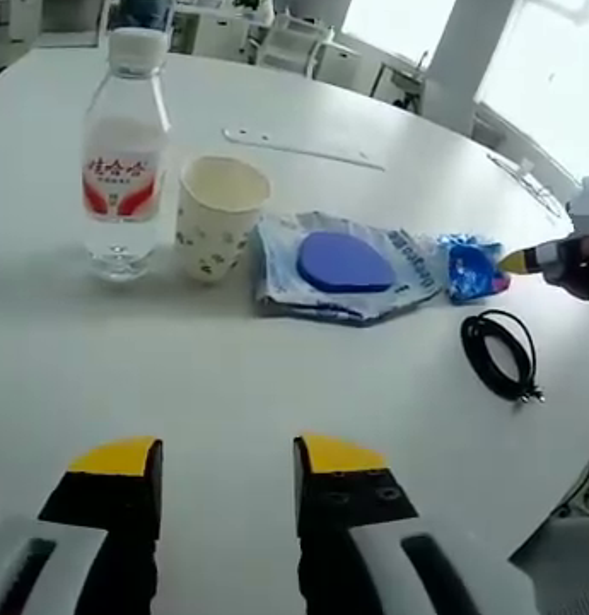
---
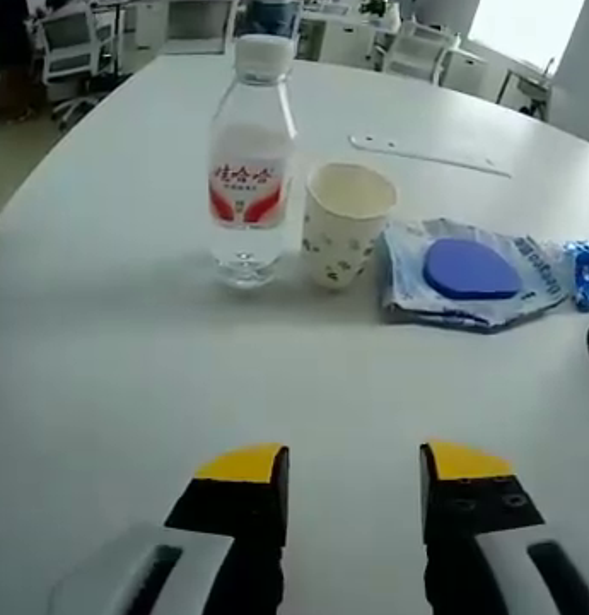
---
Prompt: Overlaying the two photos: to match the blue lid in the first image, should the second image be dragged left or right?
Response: Left.

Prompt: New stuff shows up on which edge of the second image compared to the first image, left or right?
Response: Left.

